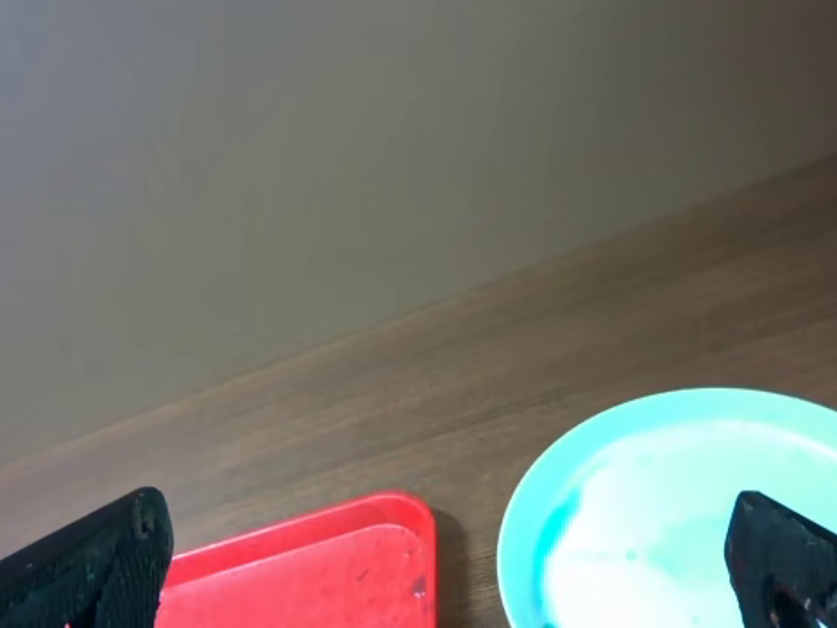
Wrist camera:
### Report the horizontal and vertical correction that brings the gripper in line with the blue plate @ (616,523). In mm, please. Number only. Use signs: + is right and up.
+83, -150

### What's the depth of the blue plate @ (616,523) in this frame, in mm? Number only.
291

